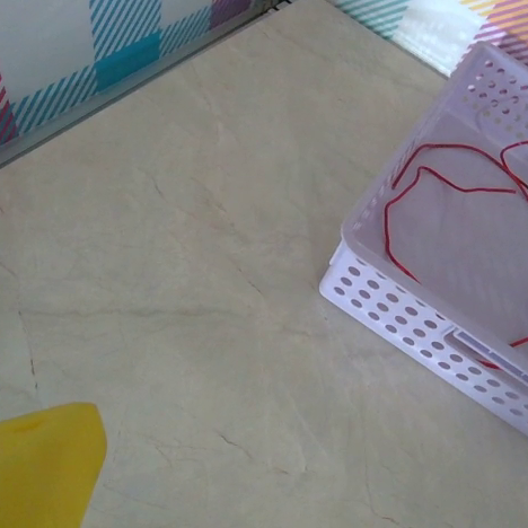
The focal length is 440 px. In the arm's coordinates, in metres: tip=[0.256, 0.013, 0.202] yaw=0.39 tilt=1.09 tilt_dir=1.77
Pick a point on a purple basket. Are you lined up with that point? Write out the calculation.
Purple basket: pixel (419, 325)
Going straight down, the gripper lands at: (206, 509)
Gap right in the picture ~ 0.117 m
Gap up in the picture ~ 0.105 m
Picture right, in the arm's axes = (cos(yaw), sin(yaw)) = (cos(0.39), sin(0.39)) = (0.925, 0.380)
Picture up, in the arm's axes = (-sin(yaw), cos(yaw)) = (-0.380, 0.925)
Move = gap right * picture right + gap up * picture up = 0.117 * (0.925, 0.380) + 0.105 * (-0.380, 0.925) = (0.068, 0.142) m
New position = tip + move = (0.256, 0.013) + (0.068, 0.142) = (0.324, 0.155) m
Length of the move = sqrt(0.068**2 + 0.142**2) = 0.157 m
Lined up (within 0.02 m)? 0.157 >= 0.02, so no
